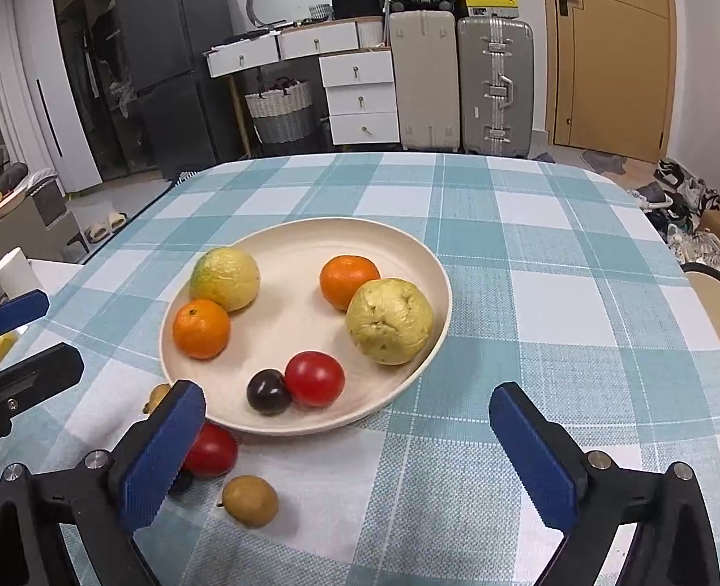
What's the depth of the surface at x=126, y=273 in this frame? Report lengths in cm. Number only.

33.7

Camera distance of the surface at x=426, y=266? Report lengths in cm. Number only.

25.3

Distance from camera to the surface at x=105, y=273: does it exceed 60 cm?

no

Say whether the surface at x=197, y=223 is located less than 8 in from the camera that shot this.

no

